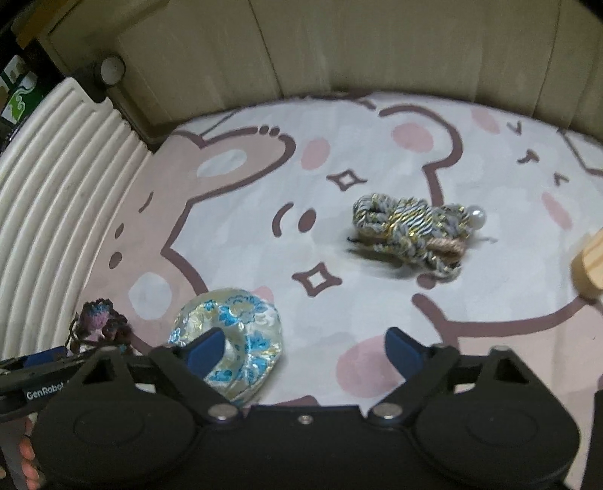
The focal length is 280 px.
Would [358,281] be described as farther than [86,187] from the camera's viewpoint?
No

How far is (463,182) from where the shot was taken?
224 millimetres

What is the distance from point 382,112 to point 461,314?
0.772 feet

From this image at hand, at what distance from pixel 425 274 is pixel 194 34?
37.7cm

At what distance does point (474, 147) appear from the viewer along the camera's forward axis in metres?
0.24

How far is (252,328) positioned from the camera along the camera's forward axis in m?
0.17

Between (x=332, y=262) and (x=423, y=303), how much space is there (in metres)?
0.07

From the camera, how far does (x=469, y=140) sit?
24.3 cm

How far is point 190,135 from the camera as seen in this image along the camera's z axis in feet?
1.15

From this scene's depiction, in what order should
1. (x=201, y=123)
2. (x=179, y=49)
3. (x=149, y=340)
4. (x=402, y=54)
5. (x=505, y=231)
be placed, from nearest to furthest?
(x=505, y=231), (x=149, y=340), (x=402, y=54), (x=179, y=49), (x=201, y=123)

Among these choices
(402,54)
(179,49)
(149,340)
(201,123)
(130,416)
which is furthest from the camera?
(201,123)

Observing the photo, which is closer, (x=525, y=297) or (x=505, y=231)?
(x=525, y=297)

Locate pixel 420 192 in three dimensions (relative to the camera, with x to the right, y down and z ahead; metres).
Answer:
(0.099, -0.061, 0.228)

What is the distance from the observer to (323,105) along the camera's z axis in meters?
0.30

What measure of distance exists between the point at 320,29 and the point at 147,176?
29.9 centimetres

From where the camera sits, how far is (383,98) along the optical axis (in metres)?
0.29

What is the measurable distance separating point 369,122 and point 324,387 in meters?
0.27

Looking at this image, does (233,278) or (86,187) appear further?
(86,187)

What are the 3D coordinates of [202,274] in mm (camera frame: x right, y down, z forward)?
(-93, 11, 236)

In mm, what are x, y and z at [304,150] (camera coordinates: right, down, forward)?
(-3, -116, 279)

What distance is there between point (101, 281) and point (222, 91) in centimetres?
30.1

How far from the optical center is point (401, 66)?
0.26m

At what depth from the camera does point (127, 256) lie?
0.908 ft
